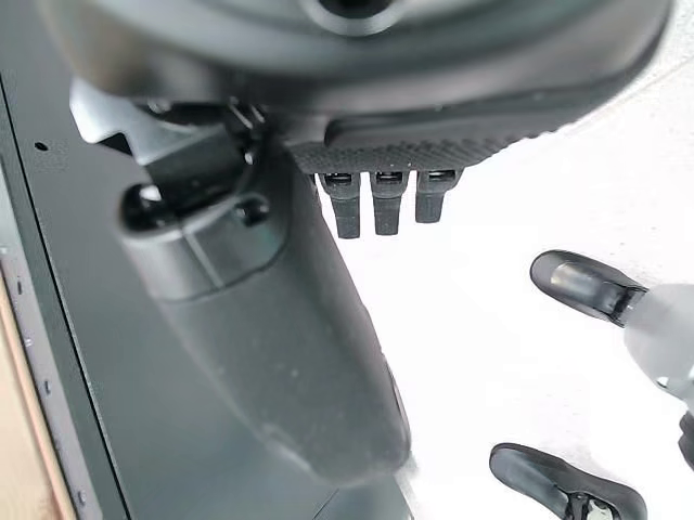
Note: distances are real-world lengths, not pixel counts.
<question>Kindly provide the distance between the spot at pixel (x=27, y=324) and the spot at pixel (x=307, y=313).</question>
<answer>approximately 34.4 centimeters</answer>
<question>What's the distance to the spot at pixel (x=554, y=485) from the camera position?</question>
<answer>approximately 45.9 centimeters</answer>
<question>What's the depth of the spot at pixel (x=69, y=294) in this frame?</question>
<answer>approximately 31.1 centimeters</answer>
<question>Guess how far the spot at pixel (x=27, y=324) is from the lens.</question>
<answer>approximately 27.8 centimeters</answer>
<question>Depth estimate for the spot at pixel (x=307, y=313), please.</question>
<answer>approximately 6.6 centimeters</answer>
<question>Determine whether the spot at pixel (x=265, y=359) or the spot at pixel (x=458, y=427) is closer to the camera.</question>
<answer>the spot at pixel (x=265, y=359)</answer>
